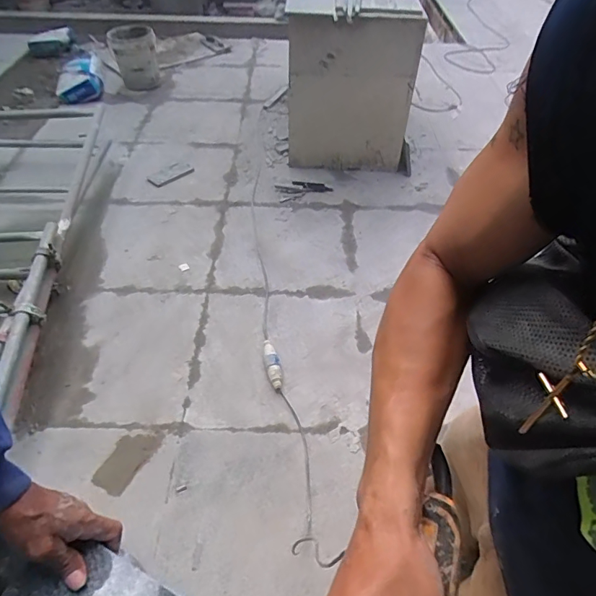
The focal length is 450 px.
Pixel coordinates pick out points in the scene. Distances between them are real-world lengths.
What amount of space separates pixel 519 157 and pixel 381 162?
2.043 m

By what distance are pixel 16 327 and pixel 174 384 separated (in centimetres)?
50.9

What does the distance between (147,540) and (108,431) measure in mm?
361

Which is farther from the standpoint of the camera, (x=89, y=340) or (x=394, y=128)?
(x=394, y=128)

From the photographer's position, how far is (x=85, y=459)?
1328mm

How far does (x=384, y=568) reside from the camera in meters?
0.280

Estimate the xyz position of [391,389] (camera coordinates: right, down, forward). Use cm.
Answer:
(7.2, 7.1, 34.9)

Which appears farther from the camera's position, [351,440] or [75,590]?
[351,440]

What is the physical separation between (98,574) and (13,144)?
8.140 ft

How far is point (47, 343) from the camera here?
157.8 centimetres

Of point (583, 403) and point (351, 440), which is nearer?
point (583, 403)

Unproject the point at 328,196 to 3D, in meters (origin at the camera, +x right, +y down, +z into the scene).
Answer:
(0.144, -0.476, 2.131)

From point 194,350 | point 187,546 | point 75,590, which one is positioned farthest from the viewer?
point 194,350

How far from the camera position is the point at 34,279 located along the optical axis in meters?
1.564

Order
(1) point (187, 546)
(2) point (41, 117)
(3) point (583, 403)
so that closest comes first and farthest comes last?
(3) point (583, 403), (1) point (187, 546), (2) point (41, 117)

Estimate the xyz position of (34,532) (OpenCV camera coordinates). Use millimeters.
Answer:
(-270, 241, 467)

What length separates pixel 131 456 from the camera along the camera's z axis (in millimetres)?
1331

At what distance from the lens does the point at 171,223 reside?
202.9cm

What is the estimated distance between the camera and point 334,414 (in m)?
1.448

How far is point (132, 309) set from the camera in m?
1.719

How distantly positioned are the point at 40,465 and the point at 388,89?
185.2 centimetres

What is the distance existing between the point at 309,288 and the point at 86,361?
0.847m

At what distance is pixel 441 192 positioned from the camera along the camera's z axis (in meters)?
2.205
